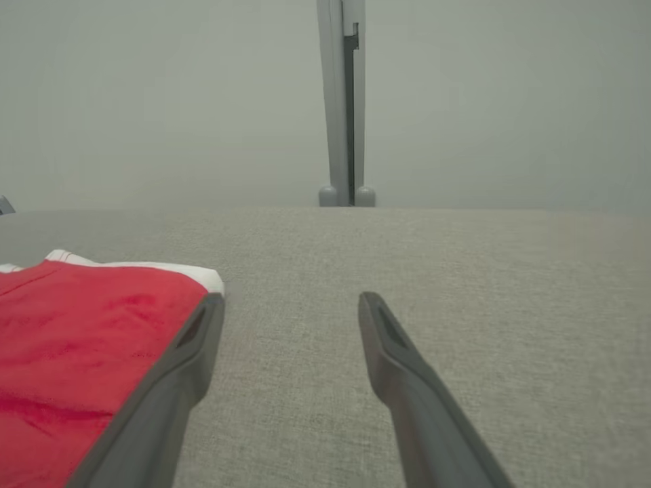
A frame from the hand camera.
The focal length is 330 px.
From the camera, how far is the spot at pixel (x=12, y=193), in inches? A rough figure will do. Write numbers in words.
thirty-four inches
Give me the range from the camera to the spot at pixel (x=380, y=313). Give it in inches. A rough figure will do. Write numbers in words.
four inches
Which is further into the scene, the spot at pixel (x=286, y=356) or the spot at pixel (x=288, y=230)?
the spot at pixel (x=288, y=230)
From this vantage point, how far off is the spot at pixel (x=3, y=76), in inches? A rough figure will do. Write numbers in words.
twenty-six inches
Please tell me the depth of the spot at pixel (x=46, y=321) as seen from the camera. Give it in inches. A rough figure will do. Write numbers in words.
seven inches
Tell me how far into the scene the spot at pixel (x=378, y=260) sits, measured from the camera. Give it in inches. A rough figure will do. Write numbers in words.
eleven inches
